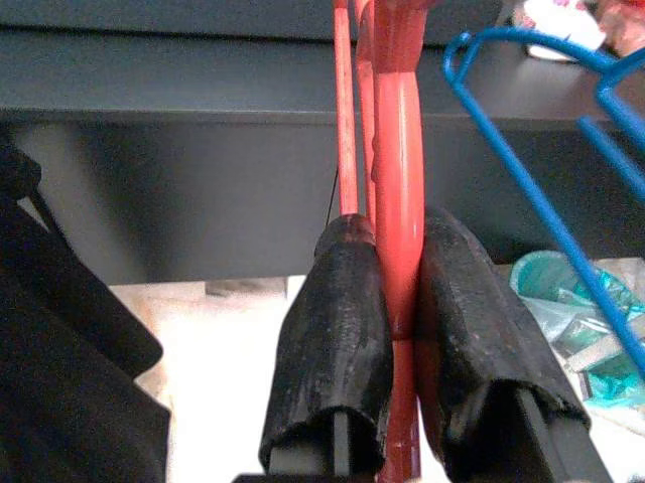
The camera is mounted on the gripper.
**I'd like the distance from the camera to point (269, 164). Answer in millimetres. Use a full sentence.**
From the viewpoint of this photo, point (269, 164) is 495 mm away.

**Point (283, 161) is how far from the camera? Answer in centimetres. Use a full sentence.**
The estimated depth of point (283, 161) from the camera is 49.5 cm.

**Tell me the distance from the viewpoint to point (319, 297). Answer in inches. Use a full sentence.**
Seen from the camera, point (319, 297) lies at a depth of 2.5 in.

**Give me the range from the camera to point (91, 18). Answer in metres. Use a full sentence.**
From the lens, point (91, 18) is about 0.500 m away.

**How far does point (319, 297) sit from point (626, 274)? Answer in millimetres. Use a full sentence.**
The estimated distance from point (319, 297) to point (626, 274) is 1254 mm.

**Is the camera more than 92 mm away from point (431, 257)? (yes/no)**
no

